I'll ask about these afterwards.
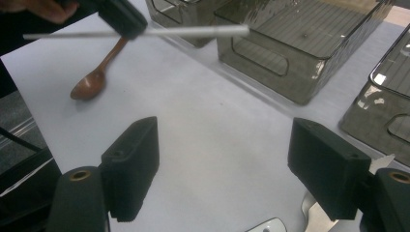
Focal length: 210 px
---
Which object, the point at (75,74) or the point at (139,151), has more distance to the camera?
the point at (75,74)
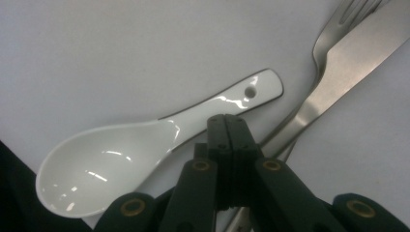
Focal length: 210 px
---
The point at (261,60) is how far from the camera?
~11.8 centimetres
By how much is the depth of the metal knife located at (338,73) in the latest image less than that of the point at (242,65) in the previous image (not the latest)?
19.3 centimetres
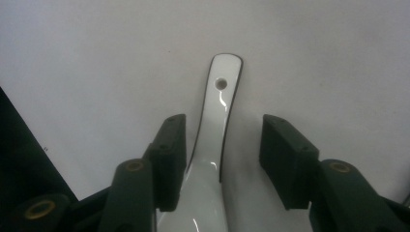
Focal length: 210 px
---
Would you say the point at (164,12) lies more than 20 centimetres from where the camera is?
no
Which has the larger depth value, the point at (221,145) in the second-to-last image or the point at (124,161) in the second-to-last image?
the point at (124,161) in the second-to-last image
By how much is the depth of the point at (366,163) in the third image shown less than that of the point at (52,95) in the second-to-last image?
2.2 centimetres
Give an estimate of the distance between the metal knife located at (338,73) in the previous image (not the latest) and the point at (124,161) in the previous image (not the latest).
~11.9 centimetres
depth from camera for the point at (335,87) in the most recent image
~11.0 centimetres
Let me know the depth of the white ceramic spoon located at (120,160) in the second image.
~11.3 centimetres
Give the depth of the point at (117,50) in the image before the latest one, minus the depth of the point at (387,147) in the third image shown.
2.1 centimetres
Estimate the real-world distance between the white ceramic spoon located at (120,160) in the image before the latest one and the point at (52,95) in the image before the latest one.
~6.3 centimetres
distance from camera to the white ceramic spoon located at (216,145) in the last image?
~11.9 centimetres
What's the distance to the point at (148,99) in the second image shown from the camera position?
~12.3 centimetres
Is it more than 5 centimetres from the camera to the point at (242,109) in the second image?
yes
